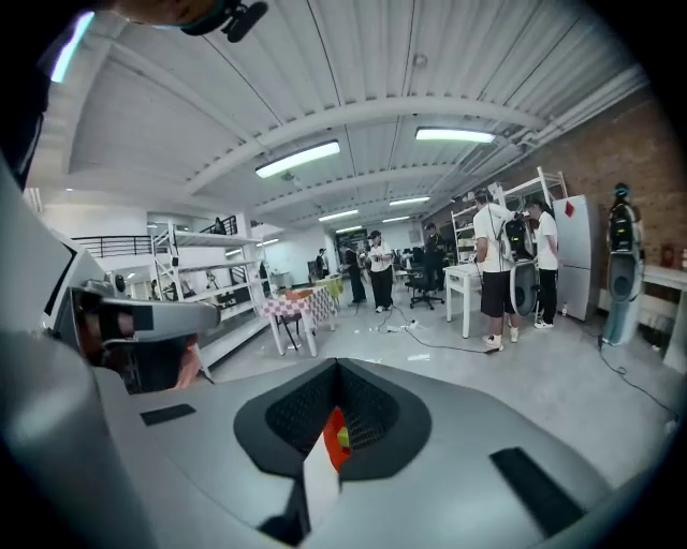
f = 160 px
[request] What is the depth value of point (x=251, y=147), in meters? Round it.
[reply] around 1.50 meters
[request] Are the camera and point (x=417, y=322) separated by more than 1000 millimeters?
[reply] yes
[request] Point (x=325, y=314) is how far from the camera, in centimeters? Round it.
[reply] around 221 centimeters
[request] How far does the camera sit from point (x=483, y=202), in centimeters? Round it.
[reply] around 107 centimeters
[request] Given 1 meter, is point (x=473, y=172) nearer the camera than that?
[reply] no
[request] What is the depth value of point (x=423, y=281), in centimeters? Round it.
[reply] around 257 centimeters
